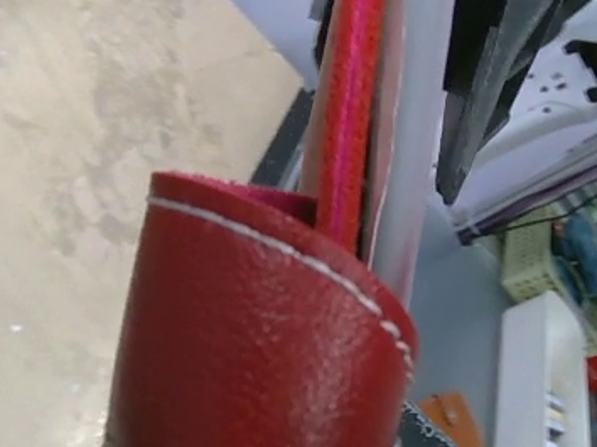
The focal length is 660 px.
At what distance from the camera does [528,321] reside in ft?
3.017

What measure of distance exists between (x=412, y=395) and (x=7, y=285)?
1.477ft

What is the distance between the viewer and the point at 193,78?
0.727 m

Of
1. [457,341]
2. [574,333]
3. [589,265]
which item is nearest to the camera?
[457,341]

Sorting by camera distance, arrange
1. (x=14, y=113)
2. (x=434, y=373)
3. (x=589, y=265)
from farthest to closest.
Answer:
(x=589, y=265) → (x=434, y=373) → (x=14, y=113)

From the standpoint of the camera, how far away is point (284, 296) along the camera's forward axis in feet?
0.218

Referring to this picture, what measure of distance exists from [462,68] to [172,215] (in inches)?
5.88

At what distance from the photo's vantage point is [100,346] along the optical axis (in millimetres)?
511

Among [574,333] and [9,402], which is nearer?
[9,402]

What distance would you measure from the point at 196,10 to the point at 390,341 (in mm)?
772

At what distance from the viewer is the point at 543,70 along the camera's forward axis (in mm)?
546

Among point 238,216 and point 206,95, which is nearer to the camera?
point 238,216

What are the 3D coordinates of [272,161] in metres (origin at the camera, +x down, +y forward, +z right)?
(-0.071, 0.764, -0.029)

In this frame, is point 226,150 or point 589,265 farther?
point 589,265

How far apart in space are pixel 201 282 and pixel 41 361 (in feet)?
1.476

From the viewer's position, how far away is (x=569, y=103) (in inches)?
21.32

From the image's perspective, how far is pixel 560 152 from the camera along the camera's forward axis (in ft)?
2.967

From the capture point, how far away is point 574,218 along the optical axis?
1.151 metres

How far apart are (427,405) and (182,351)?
69.5 centimetres

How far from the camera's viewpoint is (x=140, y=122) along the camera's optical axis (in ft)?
2.112

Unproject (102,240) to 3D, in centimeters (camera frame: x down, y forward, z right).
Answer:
(1.4, 55.4, -16.0)

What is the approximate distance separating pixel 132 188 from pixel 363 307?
556 mm

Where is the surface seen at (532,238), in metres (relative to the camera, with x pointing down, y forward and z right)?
(0.024, 1.029, 0.377)
